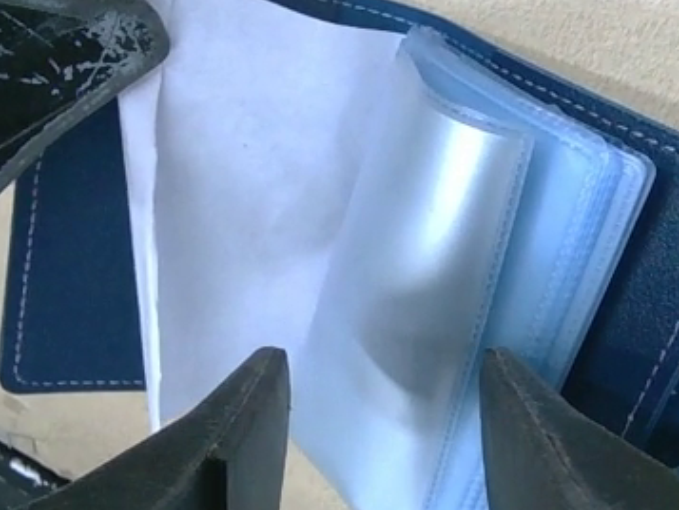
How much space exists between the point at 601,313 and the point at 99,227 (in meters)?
0.10

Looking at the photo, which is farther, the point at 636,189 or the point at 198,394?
the point at 198,394

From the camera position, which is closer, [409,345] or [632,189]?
[632,189]

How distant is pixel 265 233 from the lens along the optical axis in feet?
0.59

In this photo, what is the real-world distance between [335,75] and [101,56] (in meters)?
0.05

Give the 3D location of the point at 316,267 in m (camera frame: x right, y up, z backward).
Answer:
(-0.005, -0.003, -0.183)

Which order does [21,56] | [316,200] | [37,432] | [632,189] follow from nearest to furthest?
[632,189] < [21,56] < [316,200] < [37,432]

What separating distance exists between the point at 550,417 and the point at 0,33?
4.26 inches

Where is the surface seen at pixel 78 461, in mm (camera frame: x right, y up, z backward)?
(-85, -68, -273)

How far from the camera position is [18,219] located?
0.17m

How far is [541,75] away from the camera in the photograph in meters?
0.16

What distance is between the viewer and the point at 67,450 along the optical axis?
0.27 meters

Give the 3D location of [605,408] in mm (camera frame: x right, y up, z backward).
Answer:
(46, -26, -139)

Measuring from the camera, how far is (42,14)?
0.473 feet

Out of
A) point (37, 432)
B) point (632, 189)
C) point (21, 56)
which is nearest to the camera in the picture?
point (632, 189)

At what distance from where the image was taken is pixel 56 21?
5.77 inches

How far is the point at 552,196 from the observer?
130 mm

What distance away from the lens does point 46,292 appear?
18.1 centimetres

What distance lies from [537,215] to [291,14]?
0.228ft

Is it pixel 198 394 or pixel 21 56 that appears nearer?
pixel 21 56

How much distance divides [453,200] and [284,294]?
0.187 ft

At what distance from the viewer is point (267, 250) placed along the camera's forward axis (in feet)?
0.60

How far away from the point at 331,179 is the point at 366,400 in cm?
4.8
